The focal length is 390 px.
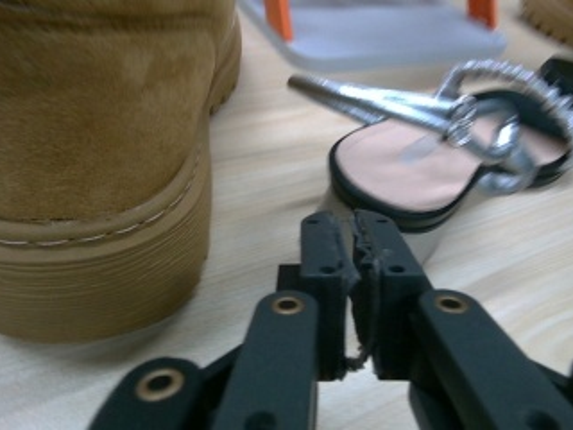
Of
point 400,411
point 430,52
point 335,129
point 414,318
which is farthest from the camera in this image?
point 430,52

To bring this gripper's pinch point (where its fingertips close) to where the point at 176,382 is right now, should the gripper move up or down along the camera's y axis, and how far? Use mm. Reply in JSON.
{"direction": "down", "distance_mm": 17}

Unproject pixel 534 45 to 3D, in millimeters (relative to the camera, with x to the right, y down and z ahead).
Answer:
(294, -201, 438)

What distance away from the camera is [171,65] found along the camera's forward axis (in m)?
0.11

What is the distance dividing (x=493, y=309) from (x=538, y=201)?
0.10 meters

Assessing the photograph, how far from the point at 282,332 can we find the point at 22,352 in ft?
0.38

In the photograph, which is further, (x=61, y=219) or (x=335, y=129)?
(x=335, y=129)

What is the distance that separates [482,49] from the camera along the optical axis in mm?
365

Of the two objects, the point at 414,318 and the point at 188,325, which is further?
the point at 188,325

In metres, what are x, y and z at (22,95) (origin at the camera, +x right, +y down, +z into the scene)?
(-0.061, -0.028, 0.094)

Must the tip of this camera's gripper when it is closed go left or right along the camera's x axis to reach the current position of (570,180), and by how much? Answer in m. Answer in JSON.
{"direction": "right", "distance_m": 0.176}

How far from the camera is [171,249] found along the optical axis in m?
0.13

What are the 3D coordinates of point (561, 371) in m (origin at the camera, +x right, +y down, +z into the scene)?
(0.112, 0.064, 0.150)

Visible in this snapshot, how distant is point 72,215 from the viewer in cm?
11.2

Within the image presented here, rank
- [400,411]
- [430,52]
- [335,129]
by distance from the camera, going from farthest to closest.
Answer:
[430,52], [335,129], [400,411]

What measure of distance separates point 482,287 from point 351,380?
0.08 m

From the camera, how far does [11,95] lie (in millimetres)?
93

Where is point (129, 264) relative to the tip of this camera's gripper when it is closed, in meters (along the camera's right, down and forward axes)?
(-0.066, 0.008, 0.011)

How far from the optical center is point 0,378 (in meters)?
0.13

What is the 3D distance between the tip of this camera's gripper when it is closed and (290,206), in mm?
87

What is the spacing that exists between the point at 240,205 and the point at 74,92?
104mm

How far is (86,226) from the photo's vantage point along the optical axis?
0.11 m

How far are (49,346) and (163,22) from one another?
0.11m

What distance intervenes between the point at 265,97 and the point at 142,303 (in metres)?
0.18

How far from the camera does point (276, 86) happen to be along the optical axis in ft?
0.93

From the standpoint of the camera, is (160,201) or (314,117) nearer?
(160,201)

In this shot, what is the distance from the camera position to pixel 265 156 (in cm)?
22.3
